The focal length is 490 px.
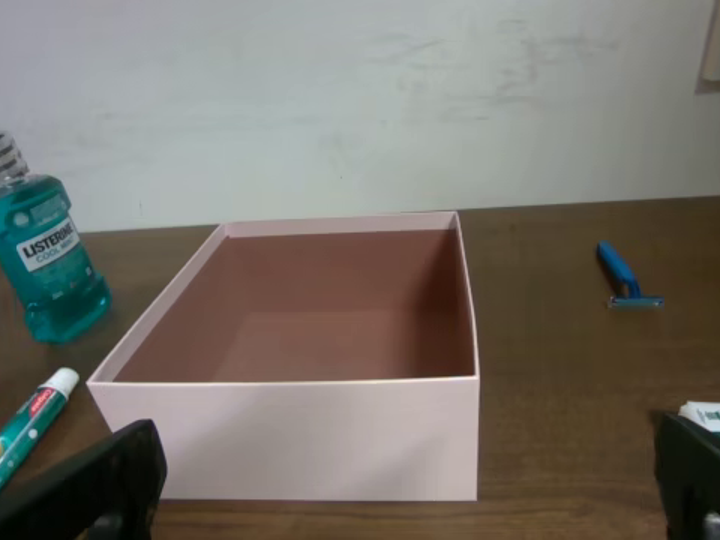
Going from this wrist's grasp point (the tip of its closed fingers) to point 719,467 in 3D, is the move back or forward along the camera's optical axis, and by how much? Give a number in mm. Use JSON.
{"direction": "back", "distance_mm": 23}

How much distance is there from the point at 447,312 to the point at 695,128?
39.8cm

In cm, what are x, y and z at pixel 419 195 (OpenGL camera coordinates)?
(7.7, 9.5, -61.7)

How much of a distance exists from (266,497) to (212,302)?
6.17 inches

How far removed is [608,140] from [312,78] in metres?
0.355

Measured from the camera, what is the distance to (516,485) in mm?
270

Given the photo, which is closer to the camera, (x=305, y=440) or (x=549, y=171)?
(x=305, y=440)

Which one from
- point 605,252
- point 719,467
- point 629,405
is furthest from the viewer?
point 605,252

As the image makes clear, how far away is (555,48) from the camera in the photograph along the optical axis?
515mm

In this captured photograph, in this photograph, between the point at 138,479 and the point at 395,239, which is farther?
the point at 395,239

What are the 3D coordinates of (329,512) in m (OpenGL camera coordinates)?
(-0.017, -0.135, -0.272)

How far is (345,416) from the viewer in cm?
23.5

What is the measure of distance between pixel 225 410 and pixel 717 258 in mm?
472

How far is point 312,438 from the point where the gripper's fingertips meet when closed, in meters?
0.164

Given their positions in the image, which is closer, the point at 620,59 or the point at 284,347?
the point at 284,347

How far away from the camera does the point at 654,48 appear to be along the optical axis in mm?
504

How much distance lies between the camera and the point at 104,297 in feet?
1.602

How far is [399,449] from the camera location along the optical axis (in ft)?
0.803

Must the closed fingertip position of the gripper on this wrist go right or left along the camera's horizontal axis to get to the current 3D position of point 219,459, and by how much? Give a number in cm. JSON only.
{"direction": "left", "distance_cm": 8.2}

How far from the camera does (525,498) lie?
0.262 metres

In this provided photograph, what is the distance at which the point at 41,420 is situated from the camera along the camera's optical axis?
347 millimetres

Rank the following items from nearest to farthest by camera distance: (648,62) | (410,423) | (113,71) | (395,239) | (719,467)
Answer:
(719,467) < (410,423) < (395,239) < (648,62) < (113,71)

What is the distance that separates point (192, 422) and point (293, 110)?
418 millimetres

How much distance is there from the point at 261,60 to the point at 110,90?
0.185 meters

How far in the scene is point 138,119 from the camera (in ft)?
1.963

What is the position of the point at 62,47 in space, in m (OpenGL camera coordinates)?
(-0.331, 0.249, -0.564)

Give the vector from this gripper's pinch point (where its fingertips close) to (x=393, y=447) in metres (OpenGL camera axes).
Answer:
(0.010, -0.055, -0.150)
